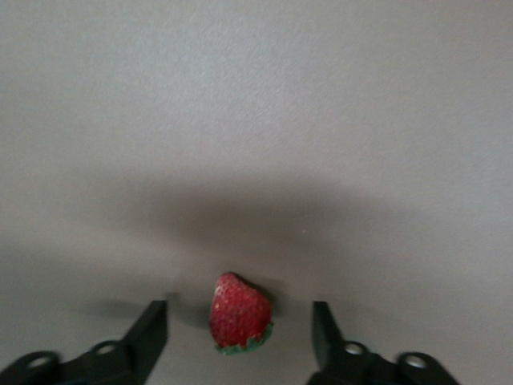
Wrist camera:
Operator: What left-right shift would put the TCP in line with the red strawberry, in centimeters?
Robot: right: 0.2 cm
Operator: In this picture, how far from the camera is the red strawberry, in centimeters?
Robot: approximately 14.4 cm
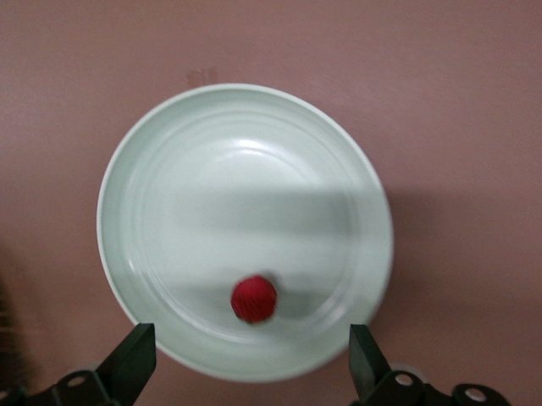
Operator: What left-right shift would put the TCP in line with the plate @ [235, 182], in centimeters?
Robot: left: 1.6 cm
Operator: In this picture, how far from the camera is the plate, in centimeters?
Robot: approximately 22.6 cm
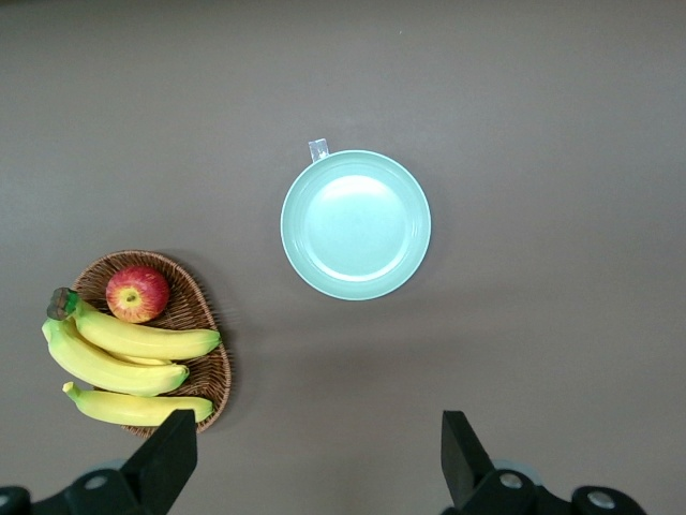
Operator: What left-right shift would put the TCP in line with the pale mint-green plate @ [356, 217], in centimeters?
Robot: right: 2.3 cm
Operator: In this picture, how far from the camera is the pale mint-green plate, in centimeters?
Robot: approximately 56.4 cm
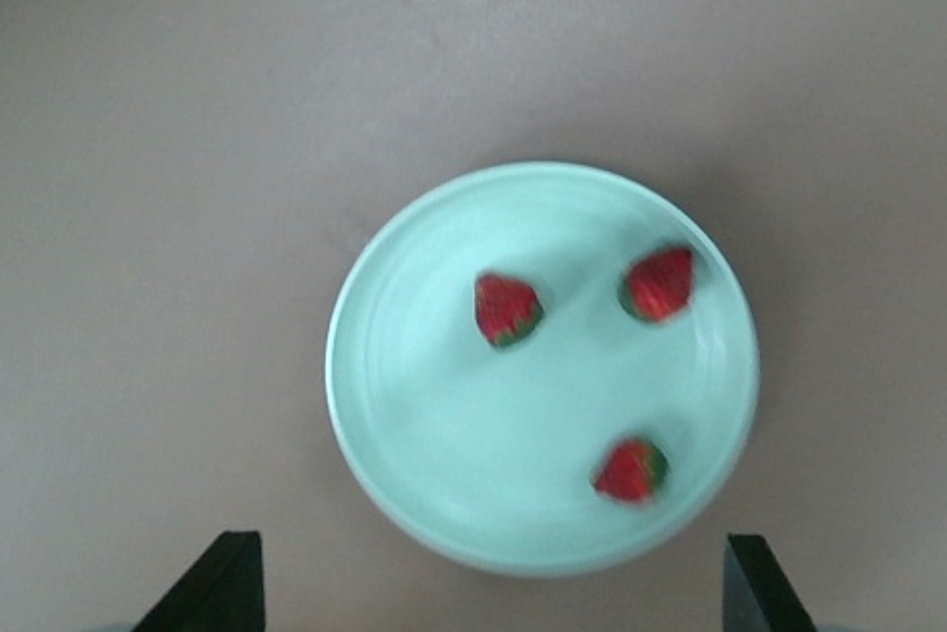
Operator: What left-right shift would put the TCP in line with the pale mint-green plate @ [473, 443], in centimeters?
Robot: left: 2.5 cm
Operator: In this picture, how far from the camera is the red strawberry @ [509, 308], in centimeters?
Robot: approximately 34.9 cm
